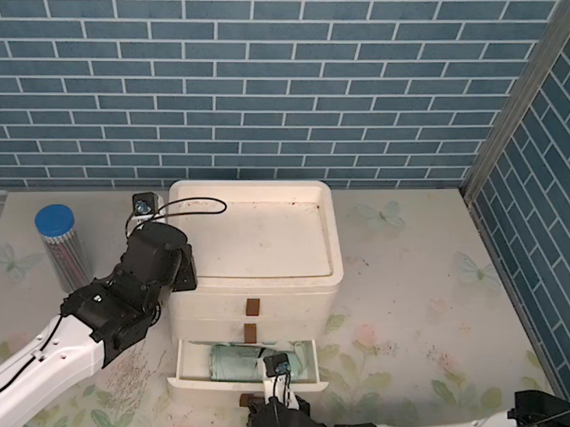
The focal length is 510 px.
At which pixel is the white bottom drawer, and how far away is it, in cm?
(195, 364), 94.2 cm
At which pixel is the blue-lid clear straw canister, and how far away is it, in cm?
(56, 221), 90.3 cm
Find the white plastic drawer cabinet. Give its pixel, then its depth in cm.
(267, 252), 81.4 cm
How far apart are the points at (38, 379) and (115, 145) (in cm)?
77.4
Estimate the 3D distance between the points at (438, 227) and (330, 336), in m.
0.418
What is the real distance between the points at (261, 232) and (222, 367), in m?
0.256
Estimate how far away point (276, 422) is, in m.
0.616
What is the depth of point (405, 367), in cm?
94.7
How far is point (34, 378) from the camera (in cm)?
48.6
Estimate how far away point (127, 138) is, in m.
1.159
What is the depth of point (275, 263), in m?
0.799
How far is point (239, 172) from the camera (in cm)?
124.1
